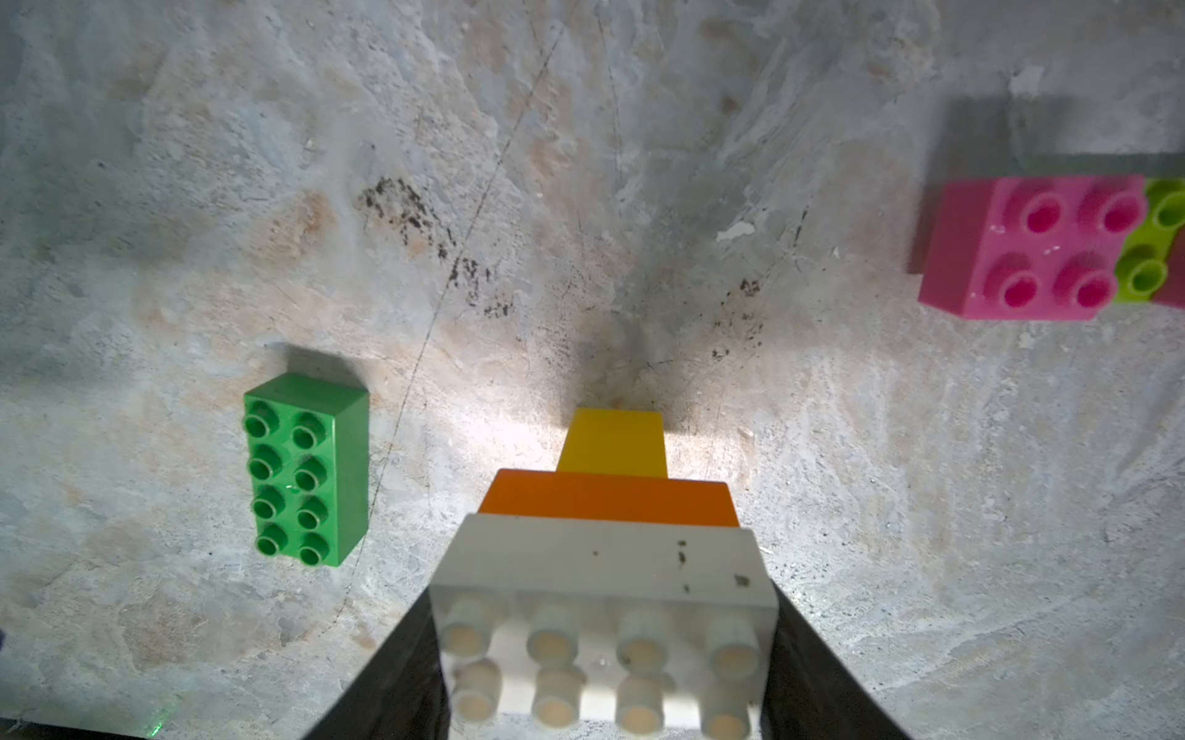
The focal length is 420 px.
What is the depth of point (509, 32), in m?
0.116
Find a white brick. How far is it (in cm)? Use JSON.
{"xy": [602, 563], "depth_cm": 8.2}
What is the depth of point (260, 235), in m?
0.138
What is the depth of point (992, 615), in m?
0.175
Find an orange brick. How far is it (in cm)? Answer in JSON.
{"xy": [610, 501], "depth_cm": 10.2}
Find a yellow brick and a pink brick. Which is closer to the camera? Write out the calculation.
Yellow brick: at (613, 441), depth ≈ 13.3 cm
Pink brick: at (1025, 250), depth ≈ 10.1 cm
Compare the depths: 10.1 < 13.3
Closer: pink brick
